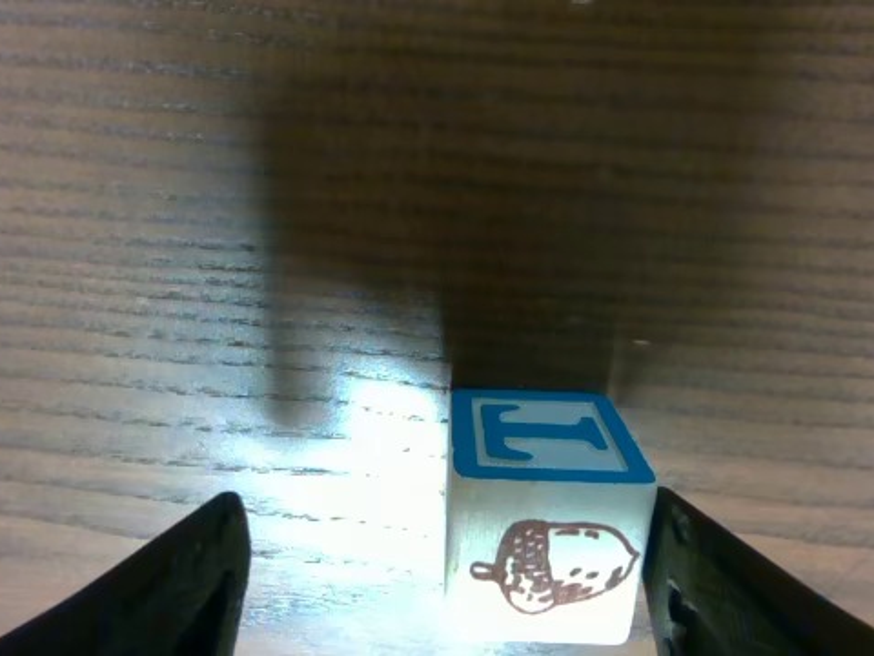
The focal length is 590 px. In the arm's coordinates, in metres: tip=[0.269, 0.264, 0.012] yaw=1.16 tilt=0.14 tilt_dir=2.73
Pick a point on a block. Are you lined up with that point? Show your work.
Block: pixel (550, 474)
Going straight down, the gripper lands at: (432, 542)
Offset right in the image ≈ 0.017 m
Offset up in the image ≈ 0.015 m
Image right, in the arm's axes = (cos(yaw), sin(yaw)) = (cos(1.16), sin(1.16)) = (0.399, 0.917)
Image up, in the arm's axes = (-sin(yaw), cos(yaw)) = (-0.917, 0.399)
Move = offset right · image right + offset up · image up = 0.017 · (0.399, 0.917) + 0.015 · (-0.917, 0.399) = (-0.007, 0.022) m
Target = tip + move = (0.269, 0.264) + (-0.007, 0.022) = (0.262, 0.286) m
Distance to move = √((-0.007)² + 0.022²) = 0.023 m
Lined up (within 0.02 m)? 0.023 ≥ 0.02, so no
